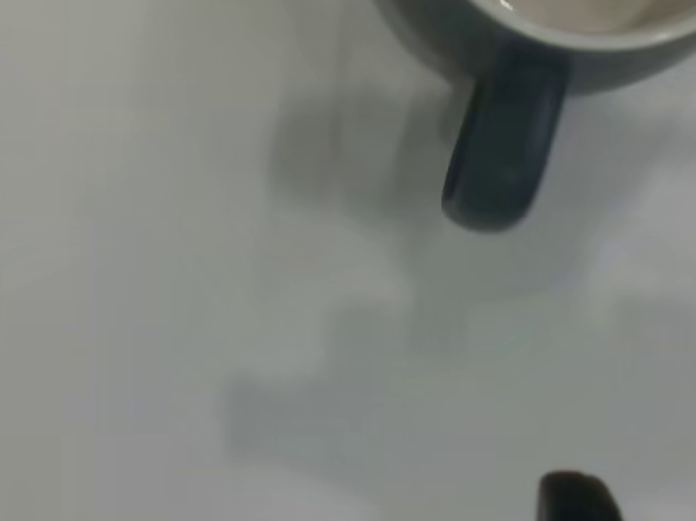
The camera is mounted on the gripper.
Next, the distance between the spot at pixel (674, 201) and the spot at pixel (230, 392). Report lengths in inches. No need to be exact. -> approx 6 in
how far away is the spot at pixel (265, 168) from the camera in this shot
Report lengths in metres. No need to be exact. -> About 0.30 m from the camera.
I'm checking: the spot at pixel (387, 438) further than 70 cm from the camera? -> Nope.
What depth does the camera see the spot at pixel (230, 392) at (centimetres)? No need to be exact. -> 31 cm.
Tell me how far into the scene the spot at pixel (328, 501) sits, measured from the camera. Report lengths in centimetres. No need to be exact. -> I'd say 31 cm.
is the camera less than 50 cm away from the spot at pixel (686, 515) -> Yep.
